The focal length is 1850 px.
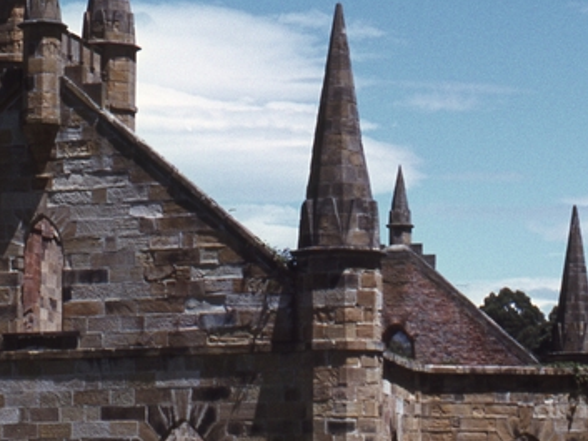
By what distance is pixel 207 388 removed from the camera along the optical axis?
2399 cm

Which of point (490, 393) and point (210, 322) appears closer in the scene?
point (210, 322)

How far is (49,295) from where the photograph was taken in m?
25.9

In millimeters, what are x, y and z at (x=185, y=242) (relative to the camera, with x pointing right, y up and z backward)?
(-1425, -285, -24385)

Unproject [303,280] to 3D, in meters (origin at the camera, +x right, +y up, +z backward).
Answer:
(0.13, -0.76, -23.53)

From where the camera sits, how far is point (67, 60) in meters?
28.0

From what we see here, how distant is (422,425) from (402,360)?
2.04 meters

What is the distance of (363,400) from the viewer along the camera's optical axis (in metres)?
23.2

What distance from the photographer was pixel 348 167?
2361 cm

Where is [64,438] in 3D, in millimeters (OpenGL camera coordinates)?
(-3062, -2906, -24573)

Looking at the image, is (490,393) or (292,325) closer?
(292,325)

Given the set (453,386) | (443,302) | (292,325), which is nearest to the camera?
(292,325)

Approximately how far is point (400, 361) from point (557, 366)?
389 cm

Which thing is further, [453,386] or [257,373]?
[453,386]

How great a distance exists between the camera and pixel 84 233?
982 inches

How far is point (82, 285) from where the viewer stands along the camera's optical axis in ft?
81.5

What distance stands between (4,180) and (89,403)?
338 centimetres

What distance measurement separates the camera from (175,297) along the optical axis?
24346mm

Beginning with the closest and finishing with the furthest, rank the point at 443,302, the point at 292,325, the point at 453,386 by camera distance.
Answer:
1. the point at 292,325
2. the point at 453,386
3. the point at 443,302

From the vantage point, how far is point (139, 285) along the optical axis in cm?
2451

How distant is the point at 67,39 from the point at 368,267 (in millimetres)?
6744

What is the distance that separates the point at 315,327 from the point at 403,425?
12.9 feet

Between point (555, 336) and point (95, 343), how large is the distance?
1675 cm
